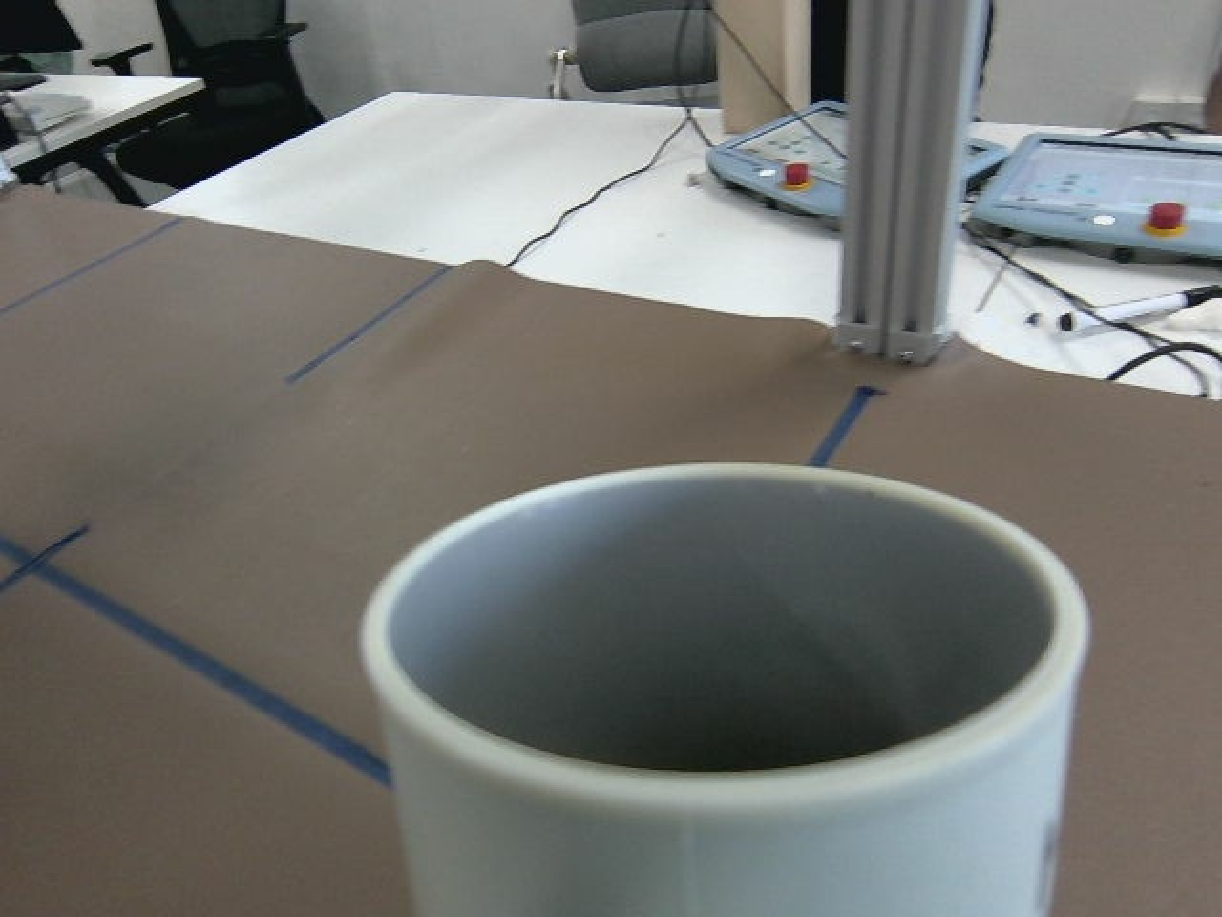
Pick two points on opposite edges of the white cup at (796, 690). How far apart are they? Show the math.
Real span ~ 7.0 cm
Edges: (377, 690), (1074, 690)
Span in pixels = 1074 - 377 = 697 px
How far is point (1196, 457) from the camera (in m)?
0.472
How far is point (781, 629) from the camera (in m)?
0.122
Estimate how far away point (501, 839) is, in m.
0.079
